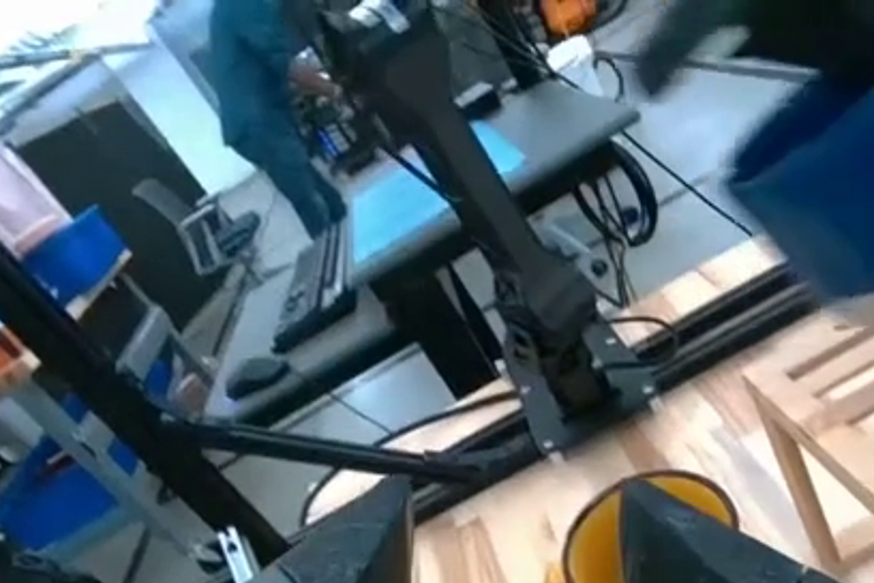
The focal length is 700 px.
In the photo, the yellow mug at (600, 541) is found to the right of the gripper.
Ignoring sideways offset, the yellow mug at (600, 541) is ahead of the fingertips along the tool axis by 12 in.
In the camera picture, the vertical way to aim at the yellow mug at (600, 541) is down.
